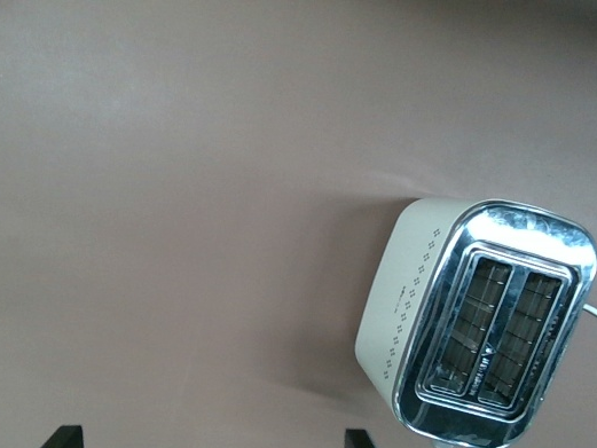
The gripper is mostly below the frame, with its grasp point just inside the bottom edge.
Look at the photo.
- range to the cream toaster at x=486, y=321 from gripper tips: 14.8 in
